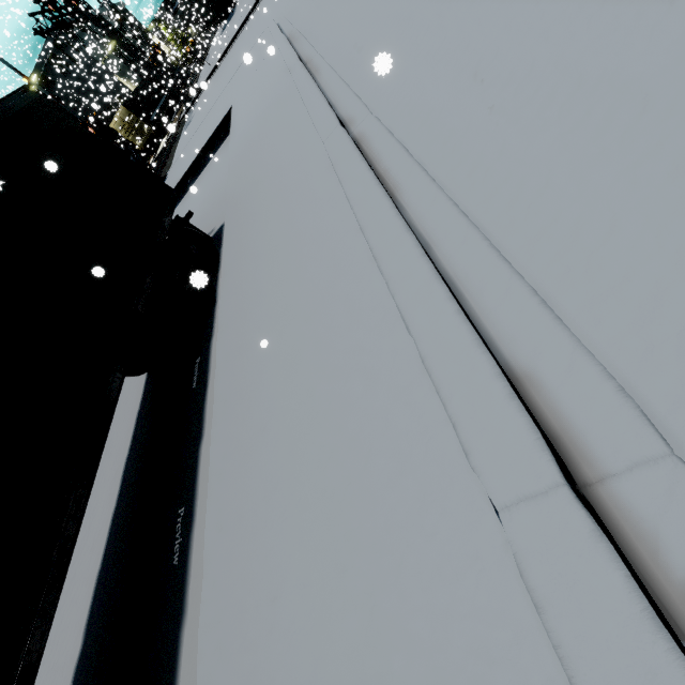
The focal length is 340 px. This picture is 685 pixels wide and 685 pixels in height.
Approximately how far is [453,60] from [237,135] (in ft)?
24.4

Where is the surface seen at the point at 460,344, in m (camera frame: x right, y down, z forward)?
(0.70, 0.01, 2.04)

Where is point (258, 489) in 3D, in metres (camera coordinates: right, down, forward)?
(-0.69, 1.20, 2.80)

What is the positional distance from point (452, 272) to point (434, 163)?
5.04 feet

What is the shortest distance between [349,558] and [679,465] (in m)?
1.65

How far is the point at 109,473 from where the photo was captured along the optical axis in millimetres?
6879

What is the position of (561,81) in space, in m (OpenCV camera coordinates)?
(1.74, -2.08, 2.73)

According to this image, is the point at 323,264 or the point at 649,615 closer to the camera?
the point at 649,615

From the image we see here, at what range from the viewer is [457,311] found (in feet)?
7.11

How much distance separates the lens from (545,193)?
7.91 feet

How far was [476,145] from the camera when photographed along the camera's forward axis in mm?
3096

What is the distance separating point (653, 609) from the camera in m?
1.22

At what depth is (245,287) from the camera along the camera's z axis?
185 inches

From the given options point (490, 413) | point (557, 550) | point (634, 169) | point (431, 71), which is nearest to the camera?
point (557, 550)

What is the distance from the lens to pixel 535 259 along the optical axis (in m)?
2.26

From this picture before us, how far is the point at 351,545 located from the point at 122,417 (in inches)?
303

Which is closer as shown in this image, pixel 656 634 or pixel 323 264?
pixel 656 634

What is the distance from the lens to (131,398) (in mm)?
7957

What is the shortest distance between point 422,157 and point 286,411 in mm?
2934

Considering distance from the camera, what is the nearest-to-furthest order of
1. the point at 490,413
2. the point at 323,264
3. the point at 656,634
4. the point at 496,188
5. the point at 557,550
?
1. the point at 656,634
2. the point at 557,550
3. the point at 490,413
4. the point at 496,188
5. the point at 323,264

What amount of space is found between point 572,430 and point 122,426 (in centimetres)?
848

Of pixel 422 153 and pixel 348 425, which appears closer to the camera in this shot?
pixel 348 425

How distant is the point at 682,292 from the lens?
1677 mm
